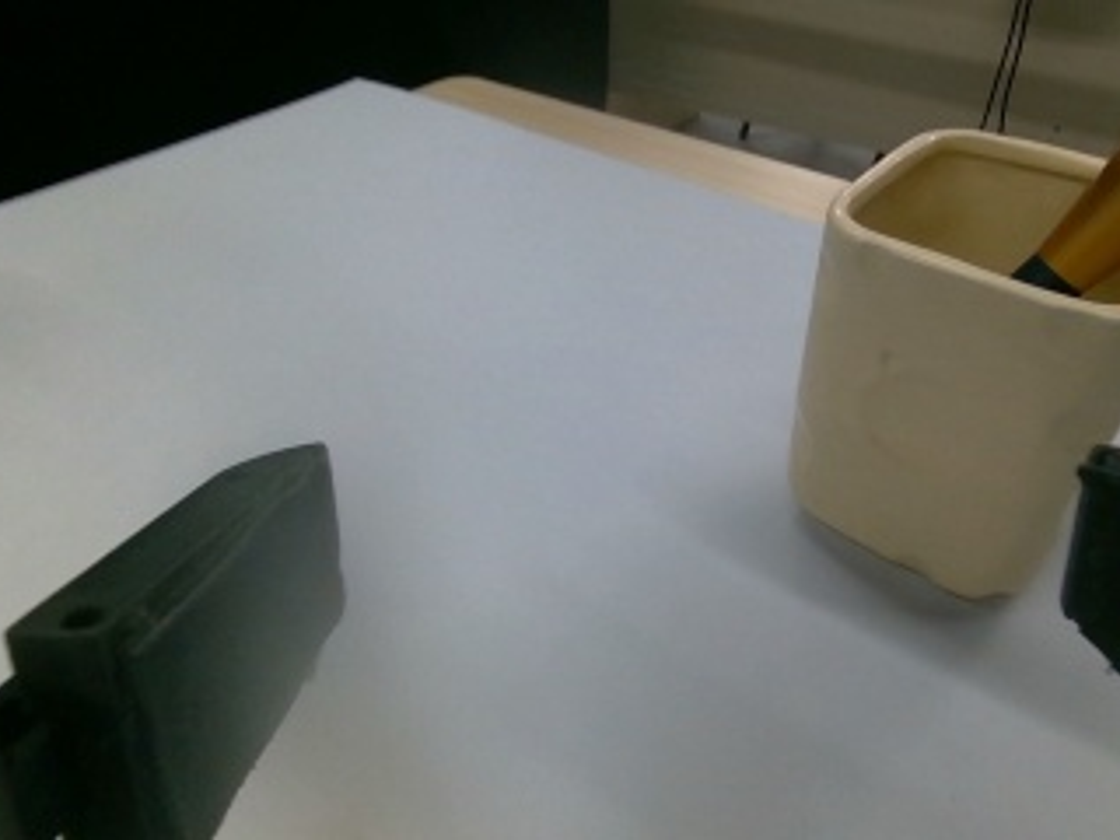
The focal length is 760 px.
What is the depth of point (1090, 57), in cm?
117.7
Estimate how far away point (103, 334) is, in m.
0.352
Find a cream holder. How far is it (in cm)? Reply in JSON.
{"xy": [971, 379], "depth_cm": 18.2}
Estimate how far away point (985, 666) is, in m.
0.216
